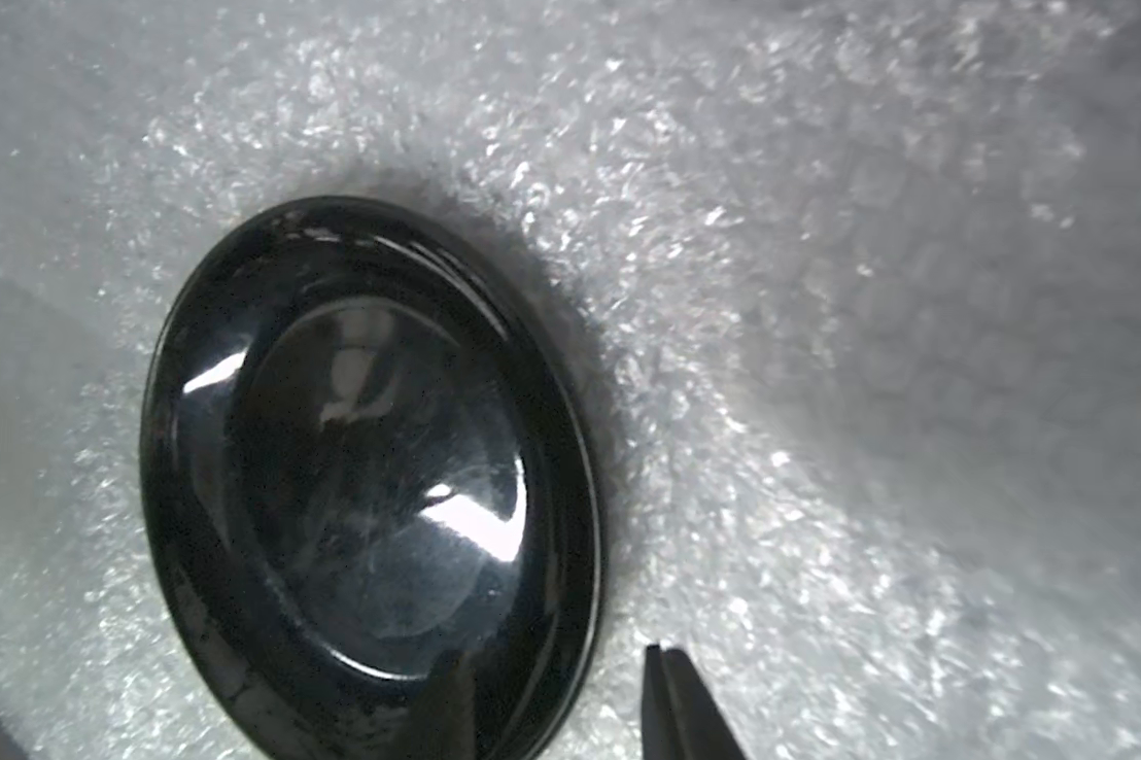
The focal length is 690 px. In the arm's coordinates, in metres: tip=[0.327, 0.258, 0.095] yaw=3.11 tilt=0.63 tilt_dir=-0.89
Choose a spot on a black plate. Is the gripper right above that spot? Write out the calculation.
Black plate: pixel (372, 513)
Spot straight below the gripper: (719, 521)
Gap right in the image ≈ -0.095 m
Gap up in the image ≈ -0.010 m
Image right, in the arm's axes = (cos(yaw), sin(yaw)) = (cos(3.11), sin(3.11)) = (-1.000, 0.032)
Image up, in the arm's axes = (-sin(yaw), cos(yaw)) = (-0.032, -1.000)
Move = gap right * image right + gap up * image up = -0.095 * (-1.000, 0.032) + (-0.010) * (-0.032, -1.000) = (0.095, 0.007) m
Target = tip + move = (0.327, 0.258) + (0.095, 0.007) = (0.422, 0.265) m
Distance to move = sqrt(0.095^2 + 0.007^2) = 0.095 m
Lined up (within 0.02 m)? 0.095 >= 0.02, so no
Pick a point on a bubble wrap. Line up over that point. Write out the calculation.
Bubble wrap: pixel (1072, 311)
Spot straight below the gripper: (719, 521)
Gap right in the image ≈ 0.068 m
Gap up in the image ≈ 0.046 m
Image right, in the arm's axes = (cos(yaw), sin(yaw)) = (cos(3.11), sin(3.11)) = (-1.000, 0.032)
Image up, in the arm's axes = (-sin(yaw), cos(yaw)) = (-0.032, -1.000)
Move = gap right * image right + gap up * image up = 0.068 * (-1.000, 0.032) + 0.046 * (-0.032, -1.000) = (-0.069, -0.044) m
Target = tip + move = (0.327, 0.258) + (-0.069, -0.044) = (0.258, 0.214) m
Distance to move = sqrt((-0.069)^2 + (-0.044)^2) = 0.082 m
Lined up to begin with (within 0.02 m)? 0.082 >= 0.02, so no
